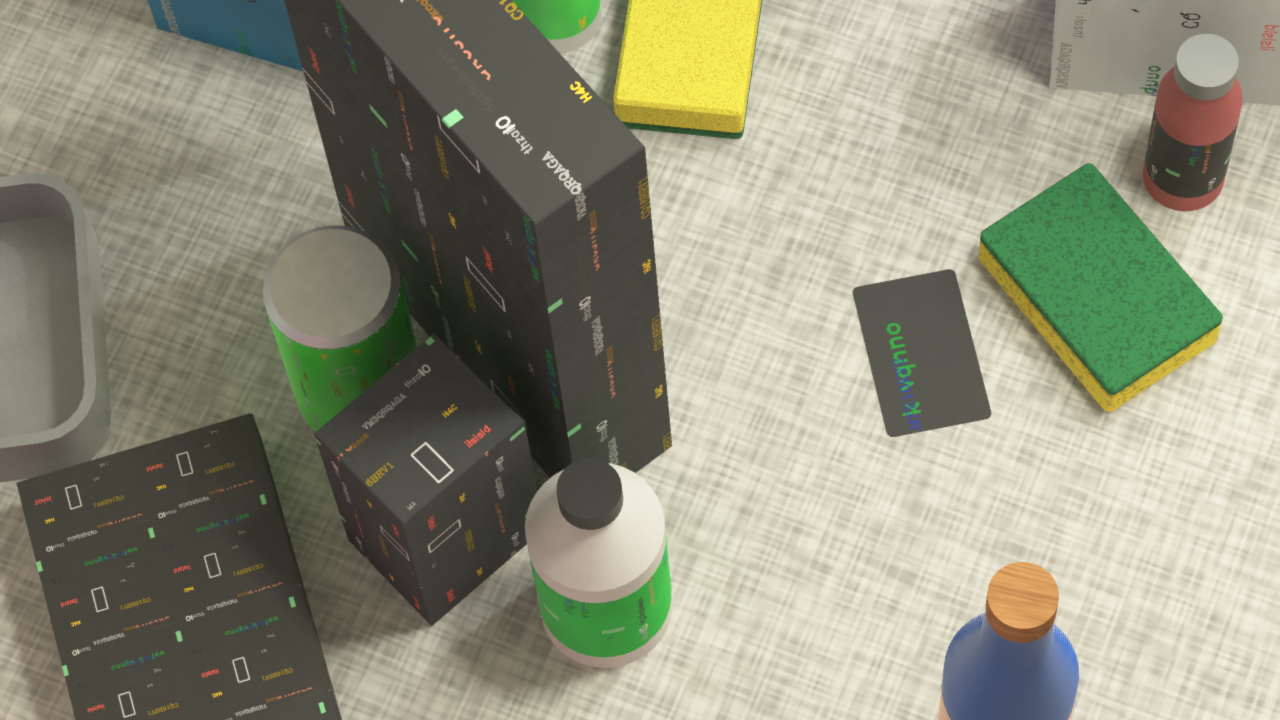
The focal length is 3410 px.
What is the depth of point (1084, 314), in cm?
170.9
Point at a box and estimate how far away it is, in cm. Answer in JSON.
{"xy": [500, 210], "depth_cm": 145.6}
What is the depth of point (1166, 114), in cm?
169.1
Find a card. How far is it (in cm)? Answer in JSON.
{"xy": [921, 353], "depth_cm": 173.3}
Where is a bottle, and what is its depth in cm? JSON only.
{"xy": [1012, 654], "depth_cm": 145.2}
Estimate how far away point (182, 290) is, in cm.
176.8
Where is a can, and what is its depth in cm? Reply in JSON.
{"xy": [336, 316], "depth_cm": 162.1}
